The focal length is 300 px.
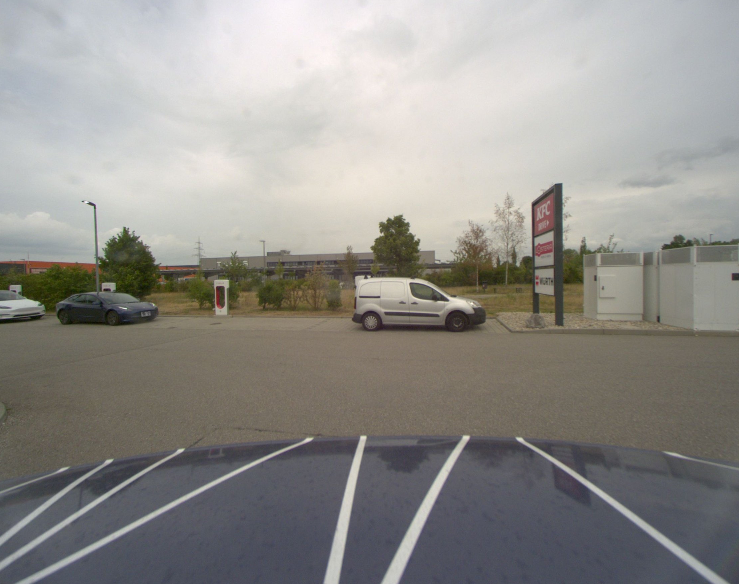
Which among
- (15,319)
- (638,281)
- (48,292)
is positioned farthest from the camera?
(48,292)

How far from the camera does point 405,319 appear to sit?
32.0 feet

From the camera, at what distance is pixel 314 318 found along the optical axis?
555 inches

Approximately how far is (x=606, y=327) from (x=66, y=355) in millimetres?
15661

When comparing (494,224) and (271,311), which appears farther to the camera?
(494,224)

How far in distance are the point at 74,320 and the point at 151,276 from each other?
10.6 metres

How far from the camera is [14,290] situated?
17.2 metres

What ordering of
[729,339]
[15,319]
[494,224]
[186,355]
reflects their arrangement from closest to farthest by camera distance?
[186,355] → [729,339] → [15,319] → [494,224]

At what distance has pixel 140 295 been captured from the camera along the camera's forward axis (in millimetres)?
22605

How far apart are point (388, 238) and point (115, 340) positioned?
13567 mm

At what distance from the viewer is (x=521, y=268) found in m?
36.2

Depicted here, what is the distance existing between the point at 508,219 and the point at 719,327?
2246 centimetres

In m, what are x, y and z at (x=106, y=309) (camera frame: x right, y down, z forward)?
(-11.34, 0.75, 12.90)

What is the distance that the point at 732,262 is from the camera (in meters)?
8.05

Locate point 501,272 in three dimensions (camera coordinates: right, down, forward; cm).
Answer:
(1458, -219, 3375)

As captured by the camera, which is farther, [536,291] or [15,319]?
[15,319]

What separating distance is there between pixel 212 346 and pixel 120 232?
21040 millimetres

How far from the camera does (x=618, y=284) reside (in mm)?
9987

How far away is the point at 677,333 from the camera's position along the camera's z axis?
8759 millimetres

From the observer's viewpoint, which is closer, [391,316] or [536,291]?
[391,316]

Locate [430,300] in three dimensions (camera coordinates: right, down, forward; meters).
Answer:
(1.94, 0.25, 9.64)

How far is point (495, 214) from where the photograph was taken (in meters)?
29.7

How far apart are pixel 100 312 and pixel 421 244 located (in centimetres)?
1648
